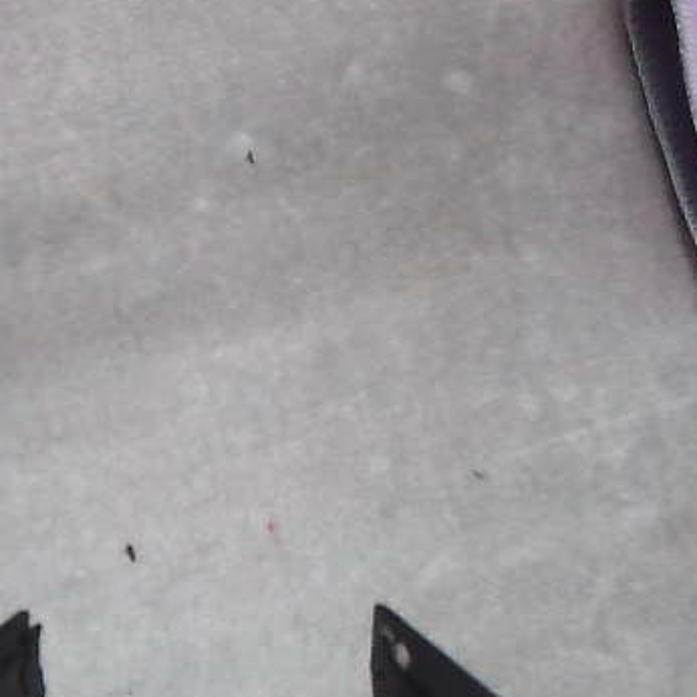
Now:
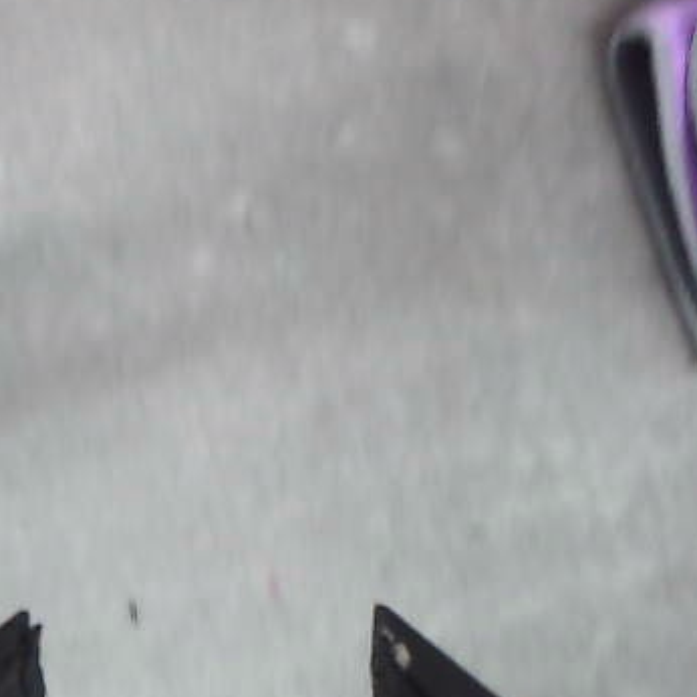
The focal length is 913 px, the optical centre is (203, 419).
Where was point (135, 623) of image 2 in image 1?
[133, 561]
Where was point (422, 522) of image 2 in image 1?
[423, 467]
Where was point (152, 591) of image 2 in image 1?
[150, 530]
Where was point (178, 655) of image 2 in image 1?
[175, 598]
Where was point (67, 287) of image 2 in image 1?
[64, 223]
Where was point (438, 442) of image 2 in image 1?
[441, 386]
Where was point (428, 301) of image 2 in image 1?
[433, 242]
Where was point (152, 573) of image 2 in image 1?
[149, 515]
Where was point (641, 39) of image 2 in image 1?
out of view
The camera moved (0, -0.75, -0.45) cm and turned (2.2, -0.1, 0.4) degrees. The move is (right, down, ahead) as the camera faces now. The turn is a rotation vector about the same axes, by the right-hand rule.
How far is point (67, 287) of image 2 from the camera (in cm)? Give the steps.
In image 1: (64, 223)
Lens distortion: small
Corrected for the turn = (64, 223) rotated by (-2.2, 0.1, -0.4) degrees = (65, 260)
Disparity in y = 260 - 287 = -27 px
Pixels from centre = 260 - 419 = -159 px
Depth = (focal length × move down - pixels from centre × move ahead) / disparity = (913 × (-0.75) - (-159) × (-0.45)) / (-27) = (-684.75 - 71.55) / (-27) = -756.3 / (-27) = 28.0 cm
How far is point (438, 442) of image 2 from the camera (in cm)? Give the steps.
In image 1: (441, 386)
Lens distortion: small
Corrected for the turn = (441, 386) rotated by (-2.2, 0.1, -0.4) degrees = (442, 419)
Disparity in y = 419 - 442 = -23 px
Pixels from centre = 419 - 419 = 0 px
Depth = (focal length × move down - pixels from centre × move ahead) / disparity = (913 × (-0.75) - 0 × (-0.45)) / (-23) = (-684.75 - 0) / (-23) = -684.75 / (-23) = 29.8 cm
